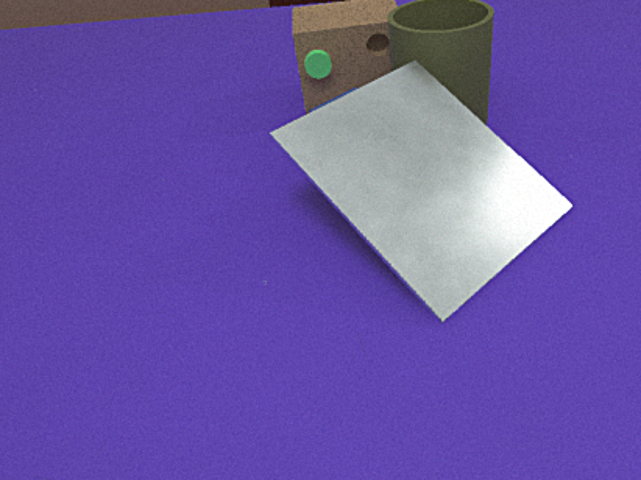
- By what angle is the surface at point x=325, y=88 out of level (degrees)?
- 90°
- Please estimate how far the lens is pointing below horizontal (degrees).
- 40°
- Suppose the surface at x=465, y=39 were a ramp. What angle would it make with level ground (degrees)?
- 90°
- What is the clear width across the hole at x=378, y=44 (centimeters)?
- 2 cm
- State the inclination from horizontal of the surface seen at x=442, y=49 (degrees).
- 90°
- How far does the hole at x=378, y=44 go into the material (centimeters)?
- 1 cm
